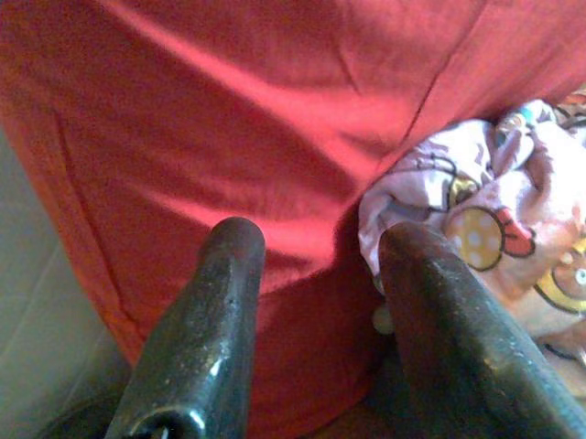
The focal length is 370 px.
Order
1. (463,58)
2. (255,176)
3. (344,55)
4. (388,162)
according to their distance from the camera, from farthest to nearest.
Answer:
(388,162), (463,58), (255,176), (344,55)

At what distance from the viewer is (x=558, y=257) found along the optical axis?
0.316 meters

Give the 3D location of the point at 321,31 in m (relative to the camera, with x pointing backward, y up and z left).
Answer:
(-0.168, 0.088, -0.014)

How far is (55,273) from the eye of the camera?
1.307ft

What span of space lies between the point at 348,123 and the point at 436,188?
0.206 metres

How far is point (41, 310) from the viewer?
0.414 metres

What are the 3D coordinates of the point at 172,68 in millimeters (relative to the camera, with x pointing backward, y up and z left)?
(-148, 62, 48)

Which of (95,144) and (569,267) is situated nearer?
(95,144)

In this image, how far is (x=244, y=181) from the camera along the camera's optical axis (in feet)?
0.731

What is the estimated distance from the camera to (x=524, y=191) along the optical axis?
14.87 inches

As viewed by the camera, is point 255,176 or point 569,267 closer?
point 255,176

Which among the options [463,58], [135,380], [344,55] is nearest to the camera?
[135,380]

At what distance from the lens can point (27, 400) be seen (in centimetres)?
47.6

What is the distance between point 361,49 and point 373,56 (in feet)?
0.041

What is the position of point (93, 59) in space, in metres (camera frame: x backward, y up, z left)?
(-0.138, 0.062, 0.075)

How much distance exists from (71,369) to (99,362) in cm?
3.4

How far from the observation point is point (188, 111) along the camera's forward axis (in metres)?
0.166

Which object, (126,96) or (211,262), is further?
(126,96)

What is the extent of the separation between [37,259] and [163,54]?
0.330 metres

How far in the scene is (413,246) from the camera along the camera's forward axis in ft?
0.276

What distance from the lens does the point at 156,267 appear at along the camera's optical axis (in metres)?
0.258

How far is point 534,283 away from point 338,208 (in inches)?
7.39

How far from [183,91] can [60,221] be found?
13.1 cm
